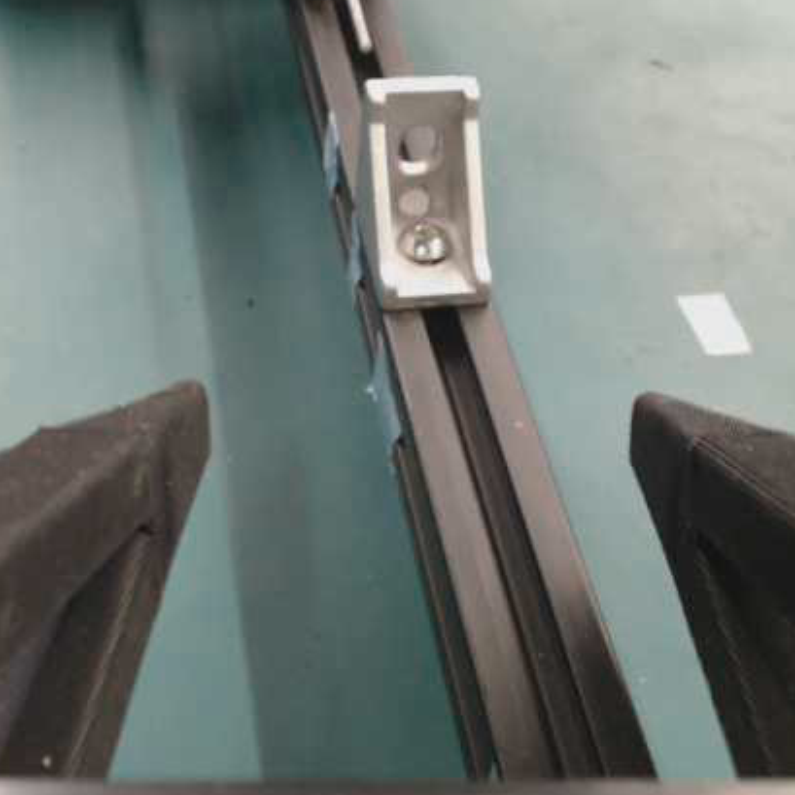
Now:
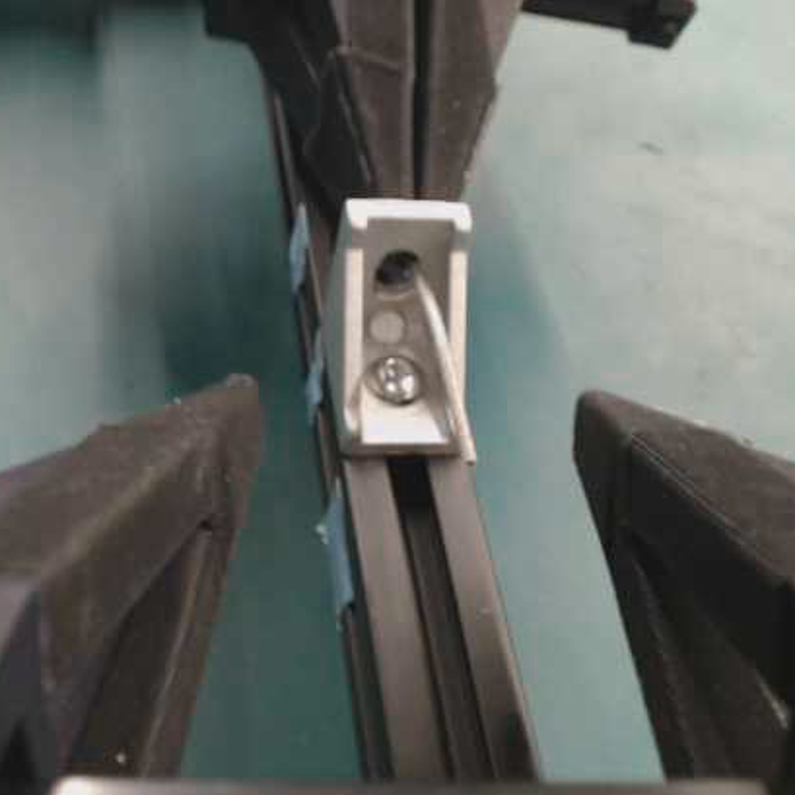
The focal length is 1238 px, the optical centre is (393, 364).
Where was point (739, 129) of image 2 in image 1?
[744, 42]
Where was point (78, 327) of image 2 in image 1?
[139, 251]
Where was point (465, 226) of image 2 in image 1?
[475, 95]
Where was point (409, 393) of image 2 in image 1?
[437, 253]
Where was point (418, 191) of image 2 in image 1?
[431, 70]
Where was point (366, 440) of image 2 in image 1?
[401, 294]
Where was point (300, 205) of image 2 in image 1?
[329, 114]
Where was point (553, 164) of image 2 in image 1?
[567, 85]
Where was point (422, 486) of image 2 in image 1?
[456, 332]
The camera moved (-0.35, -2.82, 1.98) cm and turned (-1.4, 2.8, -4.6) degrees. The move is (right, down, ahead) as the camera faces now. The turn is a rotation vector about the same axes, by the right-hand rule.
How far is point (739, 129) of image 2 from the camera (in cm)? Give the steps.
Match in image 1: (744, 42)
Lens distortion: small
Corrected for the turn = (744, 42) rotated by (1.4, -2.8, 4.6) degrees = (707, 41)
Disparity in y = 41 − 129 = -88 px
Pixels from centre = 41 − 364 = -323 px
Depth = (focal length × move down − pixels from centre × move ahead) / disparity = (1238 × (-2.82) − (-323) × 1.98) / (-88) = (-3491.16 − (-639.54)) / (-88) = -2851.62 / (-88) = 32.4 cm
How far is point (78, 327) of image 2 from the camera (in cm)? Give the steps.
Match in image 1: (139, 251)
Lens distortion: small
Corrected for the turn = (139, 251) rotated by (1.4, -2.8, 4.6) degrees = (86, 196)
Disparity in y = 196 − 327 = -131 px
Pixels from centre = 196 − 364 = -168 px
Depth = (focal length × move down − pixels from centre × move ahead) / disparity = (1238 × (-2.82) − (-168) × 1.98) / (-131) = (-3491.16 − (-332.64)) / (-131) = -3158.52 / (-131) = 24.1 cm
